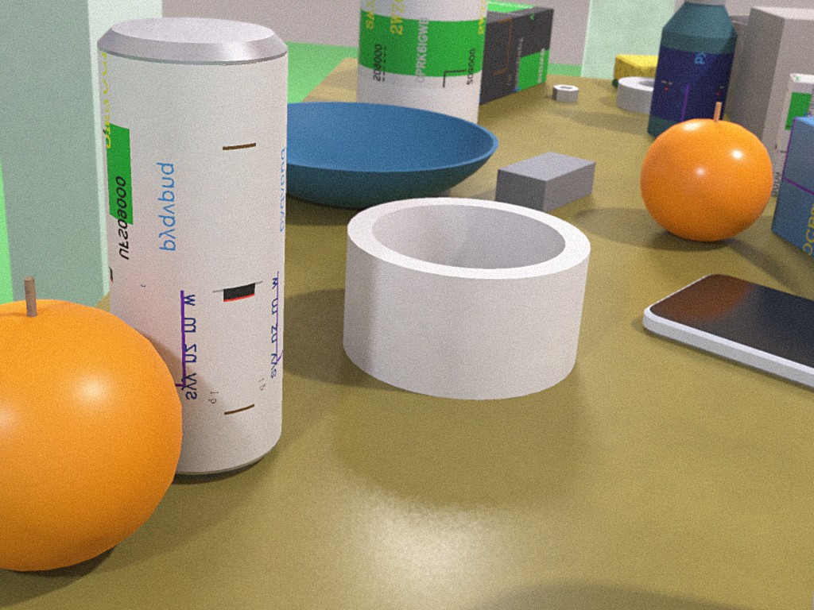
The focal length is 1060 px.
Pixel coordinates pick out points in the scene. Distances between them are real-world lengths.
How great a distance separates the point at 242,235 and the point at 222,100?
0.040m

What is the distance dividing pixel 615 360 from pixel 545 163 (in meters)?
0.229

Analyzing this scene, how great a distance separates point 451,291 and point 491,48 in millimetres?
525

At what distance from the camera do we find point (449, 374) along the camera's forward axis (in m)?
0.389

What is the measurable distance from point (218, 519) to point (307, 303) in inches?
6.53

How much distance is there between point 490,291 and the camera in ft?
1.232

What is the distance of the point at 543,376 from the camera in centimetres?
40.0

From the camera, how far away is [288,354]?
1.371 feet

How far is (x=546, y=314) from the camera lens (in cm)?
38.9

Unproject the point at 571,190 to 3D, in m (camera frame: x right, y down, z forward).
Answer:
(0.097, -0.068, 0.627)

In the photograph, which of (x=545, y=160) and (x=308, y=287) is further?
(x=545, y=160)

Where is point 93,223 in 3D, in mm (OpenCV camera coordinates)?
(-512, -133, 1739)

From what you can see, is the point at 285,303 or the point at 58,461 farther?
the point at 285,303

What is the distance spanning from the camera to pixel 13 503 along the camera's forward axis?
0.253 metres

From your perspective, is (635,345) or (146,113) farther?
(635,345)

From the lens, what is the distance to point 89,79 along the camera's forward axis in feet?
5.405

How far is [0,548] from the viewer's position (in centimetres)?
25.9
